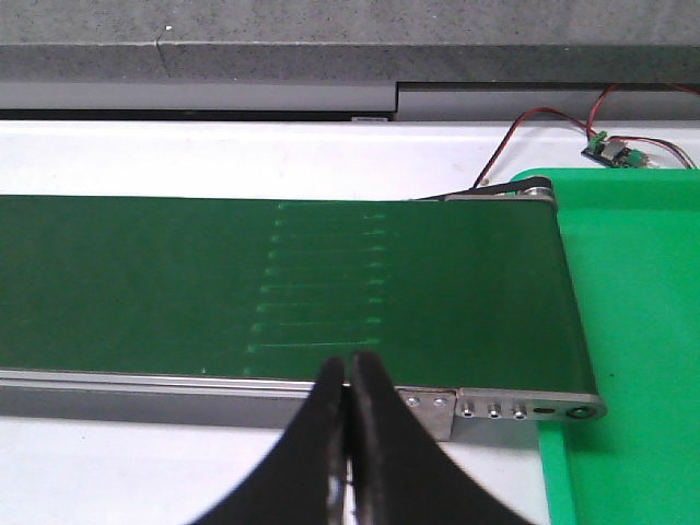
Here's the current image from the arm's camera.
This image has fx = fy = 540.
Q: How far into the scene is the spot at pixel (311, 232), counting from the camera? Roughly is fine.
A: Roughly 0.38 metres.
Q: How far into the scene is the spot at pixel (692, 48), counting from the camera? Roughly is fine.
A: Roughly 0.47 metres.
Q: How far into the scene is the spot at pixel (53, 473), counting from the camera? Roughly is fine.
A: Roughly 0.35 metres.
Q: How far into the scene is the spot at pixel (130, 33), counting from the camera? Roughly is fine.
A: Roughly 0.52 metres.
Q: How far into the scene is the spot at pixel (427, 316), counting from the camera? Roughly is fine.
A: Roughly 0.33 metres.
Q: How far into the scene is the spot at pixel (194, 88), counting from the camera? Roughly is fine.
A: Roughly 0.56 metres.
